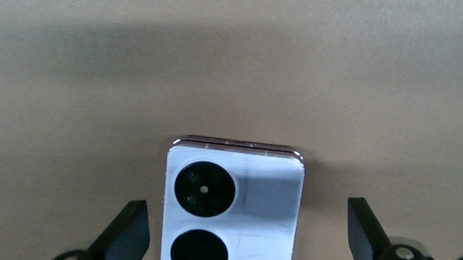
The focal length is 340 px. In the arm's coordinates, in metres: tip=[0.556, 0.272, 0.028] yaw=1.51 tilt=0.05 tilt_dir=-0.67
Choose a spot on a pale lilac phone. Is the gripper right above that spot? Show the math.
Pale lilac phone: pixel (252, 211)
Going straight down, the gripper lands at: (250, 189)
Error right in the picture ≈ 0.001 m
Error up in the picture ≈ -0.012 m
Picture right, in the arm's axes = (cos(yaw), sin(yaw)) = (cos(1.51), sin(1.51)) = (0.061, 0.998)
Picture up, in the arm's axes = (-sin(yaw), cos(yaw)) = (-0.998, 0.061)
Move = error right × picture right + error up × picture up = 0.001 × (0.061, 0.998) + (-0.012) × (-0.998, 0.061) = (0.012, 0.000) m
New position = tip + move = (0.556, 0.272) + (0.012, 0.000) = (0.568, 0.272) m
Distance to move = √(0.012² + 0.000²) = 0.012 m
Lined up (within 0.02 m)? 0.012 < 0.02, so yes
